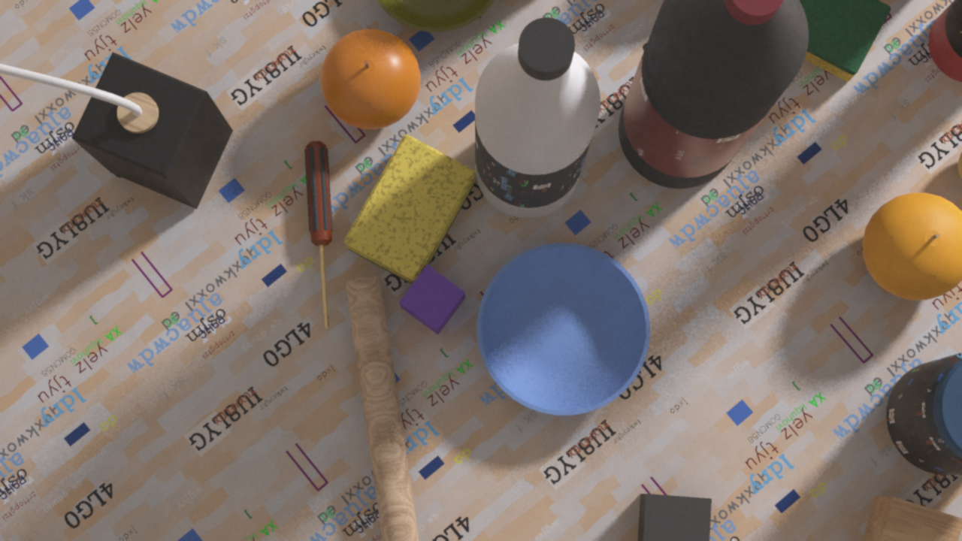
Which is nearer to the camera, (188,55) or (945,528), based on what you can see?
(945,528)

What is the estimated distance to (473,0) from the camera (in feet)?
3.623

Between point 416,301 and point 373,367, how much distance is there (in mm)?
54

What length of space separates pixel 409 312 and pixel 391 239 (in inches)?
2.15

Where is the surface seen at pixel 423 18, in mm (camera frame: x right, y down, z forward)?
(-42, -184, 1101)

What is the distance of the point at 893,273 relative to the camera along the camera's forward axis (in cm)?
102.8

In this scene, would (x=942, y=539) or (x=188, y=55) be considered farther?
(x=188, y=55)

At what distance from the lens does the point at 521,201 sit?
1.029 m

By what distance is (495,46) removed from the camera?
1107 millimetres

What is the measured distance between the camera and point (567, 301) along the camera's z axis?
107.5 cm

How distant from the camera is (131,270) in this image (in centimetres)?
108.2

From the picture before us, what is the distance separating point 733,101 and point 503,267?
0.251 meters

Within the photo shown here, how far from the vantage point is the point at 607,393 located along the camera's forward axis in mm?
1048

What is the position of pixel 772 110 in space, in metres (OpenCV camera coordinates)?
(0.213, -0.117, 1.101)

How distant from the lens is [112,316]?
107.7 centimetres

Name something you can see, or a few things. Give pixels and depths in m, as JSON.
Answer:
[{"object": "bowl", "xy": [563, 328], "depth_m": 1.073}, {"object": "screwdriver", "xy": [319, 206], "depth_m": 1.073}]

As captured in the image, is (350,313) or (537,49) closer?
(537,49)

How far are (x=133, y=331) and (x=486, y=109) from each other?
1.112 ft
